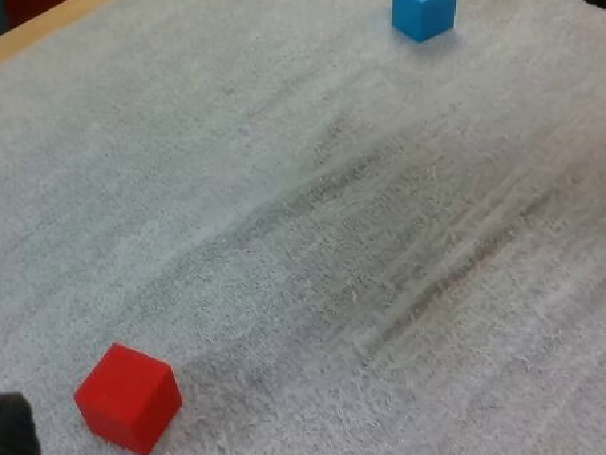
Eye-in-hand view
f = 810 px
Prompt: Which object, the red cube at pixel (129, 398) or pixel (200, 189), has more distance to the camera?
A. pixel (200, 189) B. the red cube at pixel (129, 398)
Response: A.

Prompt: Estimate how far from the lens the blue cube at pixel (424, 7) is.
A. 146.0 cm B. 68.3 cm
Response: B.

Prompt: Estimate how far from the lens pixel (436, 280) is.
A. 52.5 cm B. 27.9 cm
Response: A.

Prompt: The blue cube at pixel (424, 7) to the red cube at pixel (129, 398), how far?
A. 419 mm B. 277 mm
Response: A.

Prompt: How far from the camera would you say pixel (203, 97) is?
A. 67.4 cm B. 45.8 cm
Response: A.

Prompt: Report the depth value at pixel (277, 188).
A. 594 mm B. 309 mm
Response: A.

